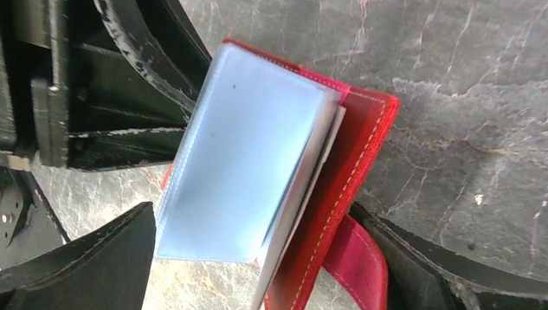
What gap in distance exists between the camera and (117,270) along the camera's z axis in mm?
102

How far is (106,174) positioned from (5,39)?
206 millimetres

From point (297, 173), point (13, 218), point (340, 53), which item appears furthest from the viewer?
point (13, 218)

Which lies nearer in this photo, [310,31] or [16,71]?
[16,71]

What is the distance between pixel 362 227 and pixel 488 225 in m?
0.059

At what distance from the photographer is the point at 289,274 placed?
13.6cm

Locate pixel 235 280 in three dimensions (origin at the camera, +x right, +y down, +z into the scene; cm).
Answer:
(-2.2, 7.2, 21.3)

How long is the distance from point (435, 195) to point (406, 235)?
0.193 ft

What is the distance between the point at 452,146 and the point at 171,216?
115mm

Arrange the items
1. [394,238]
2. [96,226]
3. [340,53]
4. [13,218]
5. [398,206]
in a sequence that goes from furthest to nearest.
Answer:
[13,218] → [96,226] → [340,53] → [398,206] → [394,238]

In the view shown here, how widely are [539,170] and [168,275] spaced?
21.2cm

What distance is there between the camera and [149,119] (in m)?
0.149

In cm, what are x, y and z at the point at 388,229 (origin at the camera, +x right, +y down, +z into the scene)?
(3.4, 2.2, 11.1)

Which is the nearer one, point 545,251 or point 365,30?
point 545,251

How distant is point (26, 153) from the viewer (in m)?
0.133

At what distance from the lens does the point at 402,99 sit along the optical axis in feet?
0.553

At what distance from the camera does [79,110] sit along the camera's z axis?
13.6 centimetres

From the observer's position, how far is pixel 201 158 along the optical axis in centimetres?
12.9

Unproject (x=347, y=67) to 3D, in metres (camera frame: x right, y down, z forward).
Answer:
(0.035, -0.042, 0.184)

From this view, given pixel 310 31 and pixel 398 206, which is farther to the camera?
pixel 310 31

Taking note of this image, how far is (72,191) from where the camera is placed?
322mm

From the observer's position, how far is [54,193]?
341mm

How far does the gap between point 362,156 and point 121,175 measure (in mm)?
221
